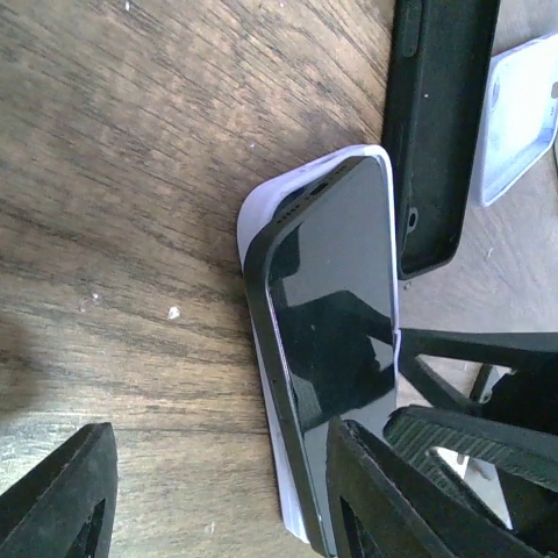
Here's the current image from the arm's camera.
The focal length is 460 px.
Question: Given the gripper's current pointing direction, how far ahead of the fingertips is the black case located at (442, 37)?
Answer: about 5.7 in

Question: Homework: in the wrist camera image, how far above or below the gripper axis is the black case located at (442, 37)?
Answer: up 3.4 in

